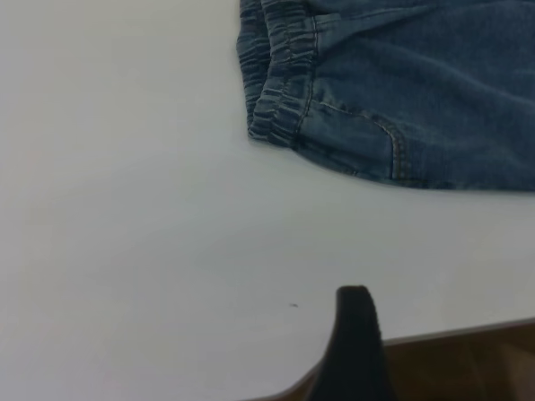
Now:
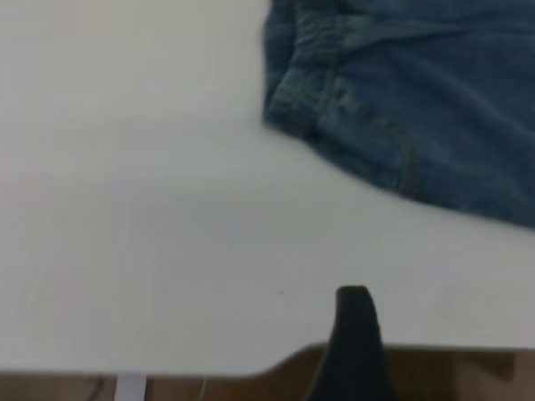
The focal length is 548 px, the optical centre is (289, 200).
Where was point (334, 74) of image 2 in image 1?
[312, 77]
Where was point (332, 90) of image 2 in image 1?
[312, 92]
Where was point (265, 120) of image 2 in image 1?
[250, 136]
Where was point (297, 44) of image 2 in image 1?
[272, 53]
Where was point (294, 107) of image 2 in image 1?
[278, 115]
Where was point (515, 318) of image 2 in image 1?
[533, 286]
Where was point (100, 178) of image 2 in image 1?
[104, 216]
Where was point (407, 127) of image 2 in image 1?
[393, 115]
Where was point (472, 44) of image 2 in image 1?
[443, 21]
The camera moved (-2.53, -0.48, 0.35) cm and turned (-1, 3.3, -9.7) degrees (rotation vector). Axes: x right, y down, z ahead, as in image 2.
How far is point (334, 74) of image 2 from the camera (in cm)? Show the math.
Match in image 1: (312, 77)
Lens distortion: small
With the camera's turn undone = (312, 77) rotated by (1, -3.3, 9.7) degrees = (302, 70)
Disparity in x = 302 − 334 = -32 px
Pixels from centre = 302 − 289 = 13 px
Depth = (focal length × move right − pixels from centre × move ahead) / disparity = (548 × (-2.53) − 13 × 0.35) / (-32) = (-1386.44 − 4.55) / (-32) = -1390.99 / (-32) = 43.5 cm
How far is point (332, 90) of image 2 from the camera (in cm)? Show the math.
Match in image 1: (312, 92)
Lens distortion: small
With the camera's turn undone = (312, 92) rotated by (1, -3.3, 9.7) degrees = (299, 85)
Disparity in x = 299 − 332 = -33 px
Pixels from centre = 299 − 289 = 10 px
Depth = (focal length × move right − pixels from centre × move ahead) / disparity = (548 × (-2.53) − 10 × 0.35) / (-33) = (-1386.44 − 3.5) / (-33) = -1389.94 / (-33) = 42.1 cm
